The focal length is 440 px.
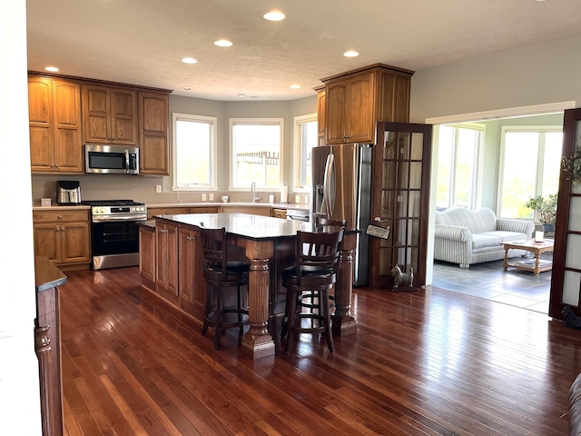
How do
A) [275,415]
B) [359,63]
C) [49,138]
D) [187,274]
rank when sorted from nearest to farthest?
[275,415]
[187,274]
[359,63]
[49,138]

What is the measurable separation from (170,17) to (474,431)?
361 centimetres

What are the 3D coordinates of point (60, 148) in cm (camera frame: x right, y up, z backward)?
(-309, 93, -585)

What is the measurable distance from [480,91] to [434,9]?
161 cm

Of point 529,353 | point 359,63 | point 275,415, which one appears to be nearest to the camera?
point 275,415

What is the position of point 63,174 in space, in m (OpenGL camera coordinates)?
(-3.17, 0.60, -6.07)

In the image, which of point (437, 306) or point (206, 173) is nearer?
point (437, 306)

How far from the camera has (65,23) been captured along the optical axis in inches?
148

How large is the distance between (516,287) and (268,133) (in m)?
4.58

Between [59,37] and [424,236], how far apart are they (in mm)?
4475

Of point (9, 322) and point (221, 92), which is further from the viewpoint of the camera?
point (221, 92)

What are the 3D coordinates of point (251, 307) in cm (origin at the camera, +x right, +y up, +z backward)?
(-29, -66, -321)

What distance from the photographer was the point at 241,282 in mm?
3336

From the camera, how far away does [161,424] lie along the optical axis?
7.43ft

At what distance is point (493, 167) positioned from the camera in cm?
877

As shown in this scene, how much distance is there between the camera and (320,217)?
18.3ft

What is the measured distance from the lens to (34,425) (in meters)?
1.40

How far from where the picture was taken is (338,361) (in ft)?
10.1

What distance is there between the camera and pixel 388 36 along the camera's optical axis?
156 inches

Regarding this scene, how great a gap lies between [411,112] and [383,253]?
1.77m

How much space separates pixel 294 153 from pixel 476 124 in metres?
3.70

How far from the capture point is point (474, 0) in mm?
3111

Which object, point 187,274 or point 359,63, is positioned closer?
point 187,274
